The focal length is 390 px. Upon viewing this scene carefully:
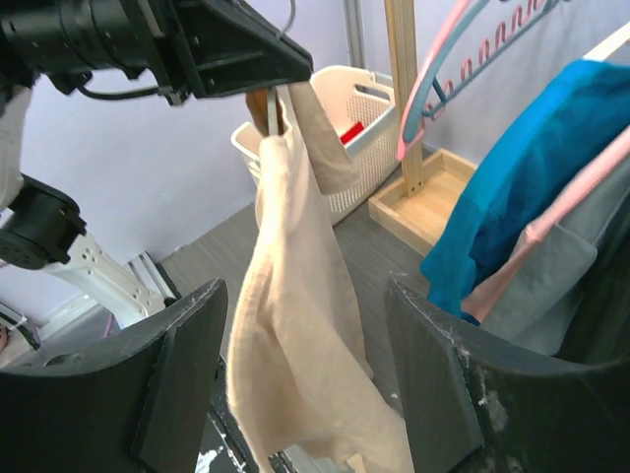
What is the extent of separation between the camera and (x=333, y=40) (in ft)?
3.184

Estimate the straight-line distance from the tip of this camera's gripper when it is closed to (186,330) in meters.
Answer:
0.056

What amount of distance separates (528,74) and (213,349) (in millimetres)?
797

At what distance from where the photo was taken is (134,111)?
771 millimetres

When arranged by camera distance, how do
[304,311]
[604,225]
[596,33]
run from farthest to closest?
[596,33], [604,225], [304,311]

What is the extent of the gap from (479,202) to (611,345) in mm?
161

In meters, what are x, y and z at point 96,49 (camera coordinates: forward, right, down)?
(0.263, -0.146, -0.131)

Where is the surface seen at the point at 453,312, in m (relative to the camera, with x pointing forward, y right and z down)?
(0.461, 0.172, 0.086)

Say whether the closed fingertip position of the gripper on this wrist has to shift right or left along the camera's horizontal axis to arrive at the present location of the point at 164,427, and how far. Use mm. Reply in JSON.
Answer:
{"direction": "left", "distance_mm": 31}

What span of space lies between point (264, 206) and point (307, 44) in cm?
86.3

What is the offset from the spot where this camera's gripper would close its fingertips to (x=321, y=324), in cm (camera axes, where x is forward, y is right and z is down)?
(5.4, 0.8, 2.6)

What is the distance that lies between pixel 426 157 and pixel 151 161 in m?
0.659

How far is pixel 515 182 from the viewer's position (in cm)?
36.3

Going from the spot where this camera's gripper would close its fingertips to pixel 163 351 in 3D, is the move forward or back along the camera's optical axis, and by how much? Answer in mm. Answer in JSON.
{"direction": "back", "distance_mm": 62}

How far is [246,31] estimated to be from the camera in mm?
253

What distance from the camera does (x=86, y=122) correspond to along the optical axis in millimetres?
729

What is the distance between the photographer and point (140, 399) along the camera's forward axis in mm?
76

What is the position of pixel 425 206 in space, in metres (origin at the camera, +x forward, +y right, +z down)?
(0.871, 0.261, -0.078)

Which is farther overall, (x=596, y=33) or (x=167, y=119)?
(x=167, y=119)

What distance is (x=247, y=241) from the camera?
0.920 m

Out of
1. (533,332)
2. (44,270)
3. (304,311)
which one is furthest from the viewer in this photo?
(44,270)

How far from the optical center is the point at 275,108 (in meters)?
0.288

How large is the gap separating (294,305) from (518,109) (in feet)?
2.520

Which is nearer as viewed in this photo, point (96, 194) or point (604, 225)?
point (604, 225)

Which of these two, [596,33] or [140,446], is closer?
[140,446]

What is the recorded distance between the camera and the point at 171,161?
2.872ft

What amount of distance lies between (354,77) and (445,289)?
67.5 centimetres
